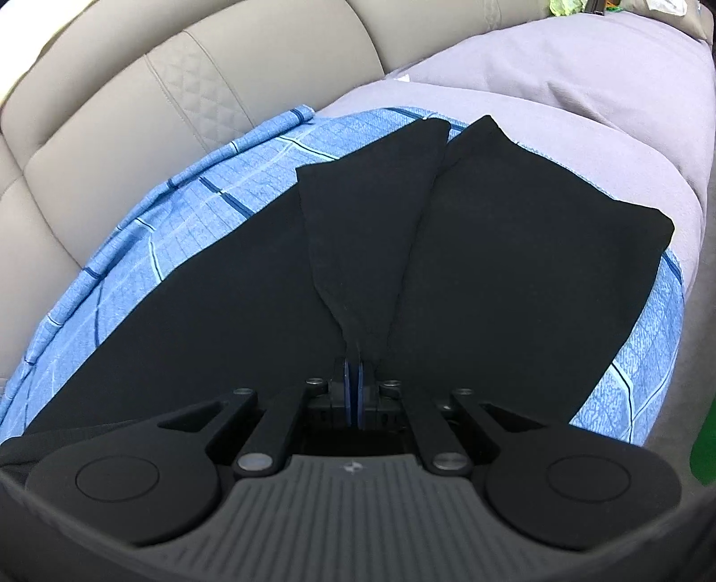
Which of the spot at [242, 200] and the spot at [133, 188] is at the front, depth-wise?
spot at [242, 200]
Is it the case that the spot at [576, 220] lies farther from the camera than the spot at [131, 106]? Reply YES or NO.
NO
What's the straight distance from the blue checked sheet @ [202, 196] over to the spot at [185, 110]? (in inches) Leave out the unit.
6.3
